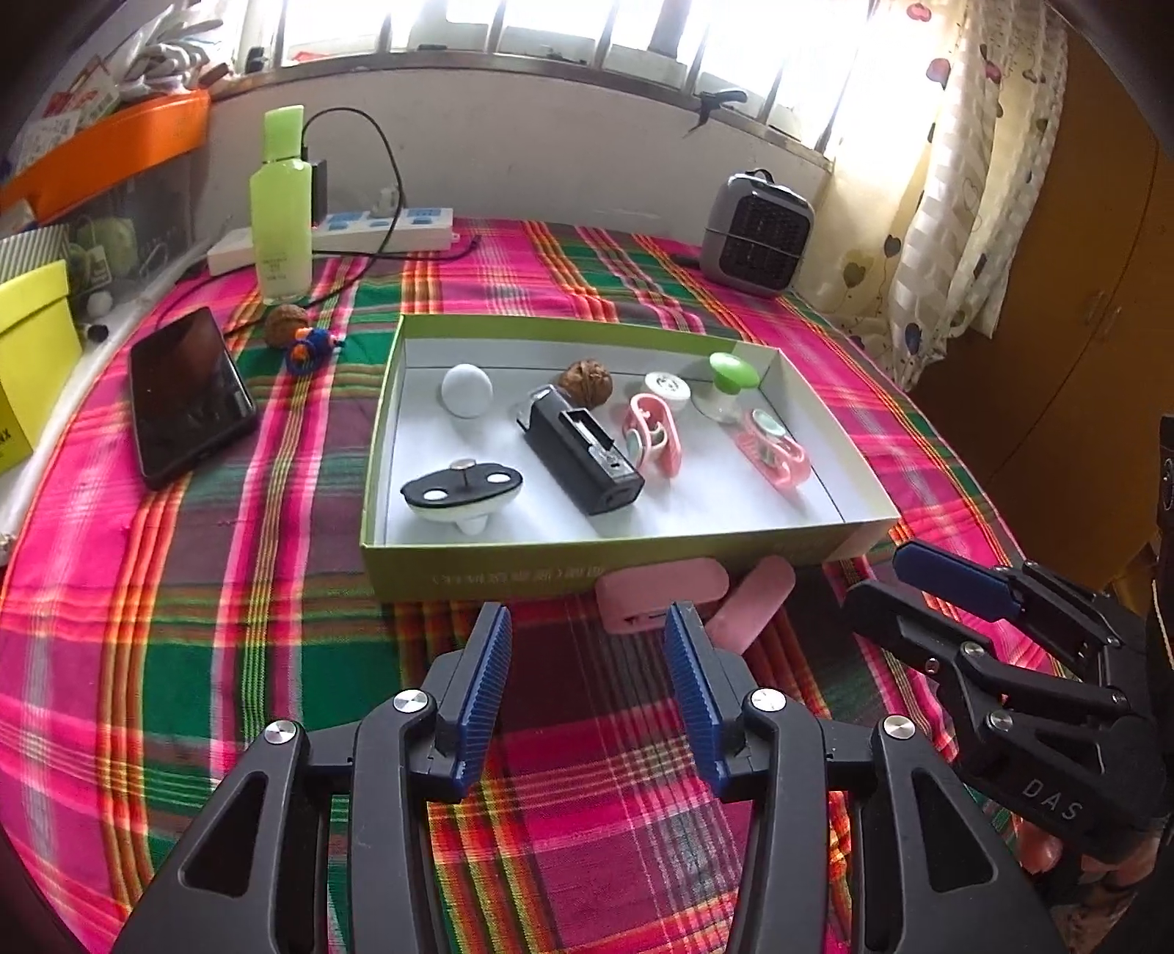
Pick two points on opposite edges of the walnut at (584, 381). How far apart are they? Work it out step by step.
Actual size ≈ 2.7 cm
Endpoints: (570, 365), (604, 404)
Apparent size = √((604 − 570)² + (404 − 365)²) = 52 px
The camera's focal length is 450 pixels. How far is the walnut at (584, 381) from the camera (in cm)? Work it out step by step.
Distance from the camera = focal length × actual size ÷ apparent size = 450 × 2.7 ÷ 52 = 23.4 cm
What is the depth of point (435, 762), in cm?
6.6
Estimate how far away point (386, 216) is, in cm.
34.6
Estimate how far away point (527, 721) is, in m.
0.135
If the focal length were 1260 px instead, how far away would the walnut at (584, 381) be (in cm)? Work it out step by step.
Distance from the camera = focal length × actual size ÷ apparent size = 1260 × 2.7 ÷ 52 = 65.4 cm
